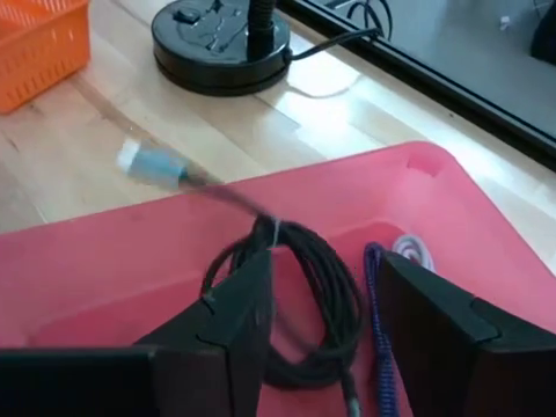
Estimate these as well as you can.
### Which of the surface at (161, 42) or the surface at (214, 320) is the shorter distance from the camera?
The surface at (214, 320).

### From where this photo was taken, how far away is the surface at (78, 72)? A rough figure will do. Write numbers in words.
Thirty-three centimetres.

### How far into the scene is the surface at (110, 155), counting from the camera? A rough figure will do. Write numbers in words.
Twenty-eight centimetres.

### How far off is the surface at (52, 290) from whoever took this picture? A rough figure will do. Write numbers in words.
Nineteen centimetres.

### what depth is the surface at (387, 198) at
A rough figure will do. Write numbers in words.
Twenty-three centimetres.

